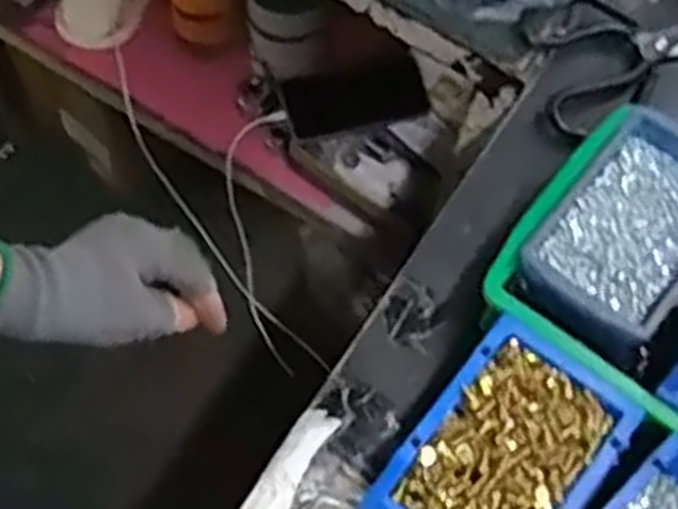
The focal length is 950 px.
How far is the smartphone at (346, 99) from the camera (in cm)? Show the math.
Edge pixels: (285, 115), (424, 84)
Actual span across the line of sight ≈ 16.0 cm
Span in pixels = √((424 − 285)² + (115 − 84)²) = 142 px
Distance from the camera = focal length × actual span / span in pixels = 950 × 16.0 / 142 = 107.0 cm
